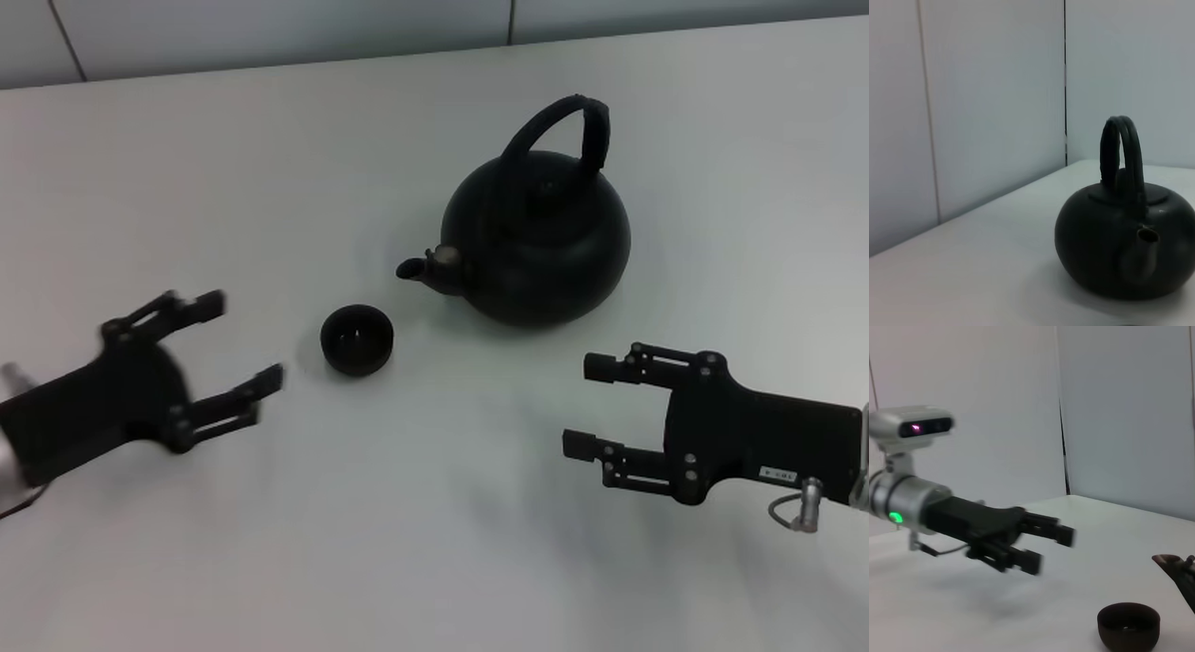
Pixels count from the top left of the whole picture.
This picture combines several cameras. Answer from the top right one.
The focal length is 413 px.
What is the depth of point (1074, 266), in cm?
35.6
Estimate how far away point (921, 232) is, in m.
0.557
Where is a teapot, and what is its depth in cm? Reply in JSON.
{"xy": [1130, 246], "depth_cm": 31.5}
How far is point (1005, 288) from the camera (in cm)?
39.1
